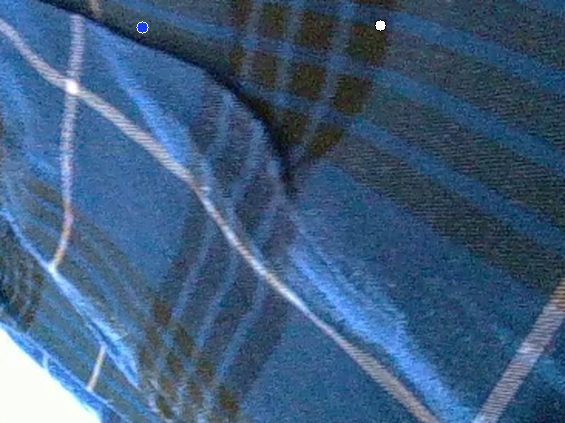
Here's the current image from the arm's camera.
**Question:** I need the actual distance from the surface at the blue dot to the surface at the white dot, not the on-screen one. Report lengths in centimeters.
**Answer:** 6.6 cm

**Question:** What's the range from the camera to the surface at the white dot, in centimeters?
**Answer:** 11.2 cm

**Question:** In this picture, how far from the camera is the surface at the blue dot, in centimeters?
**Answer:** 15.2 cm

